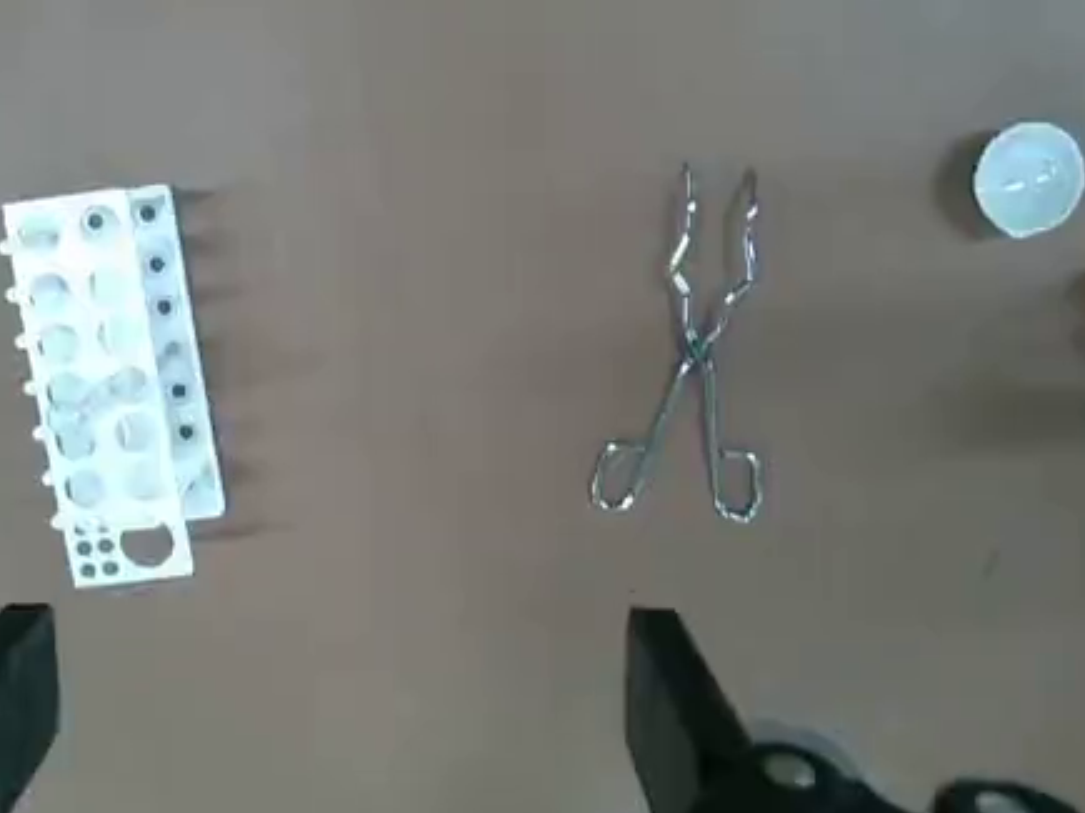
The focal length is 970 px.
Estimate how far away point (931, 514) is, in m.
0.637
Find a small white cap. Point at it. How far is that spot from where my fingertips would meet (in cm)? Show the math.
Where the fingertips would meet: pixel (347, 621), depth ~ 15.6 cm
Small white cap: pixel (1031, 178), depth ~ 58.0 cm
Forward = object depth - fingertip depth = 58.0 - 15.6 = 42.4 cm
Right of the fingertips ~ 38.9 cm
Down from the fingertips ~ -12.8 cm
Straight-line distance = sqrt(forward**2 + right**2 + down**2) = sqrt(42.4**2 + 38.9**2 + (-12.8)**2) = 58.9 cm
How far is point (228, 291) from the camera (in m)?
0.626
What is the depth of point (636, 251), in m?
0.615
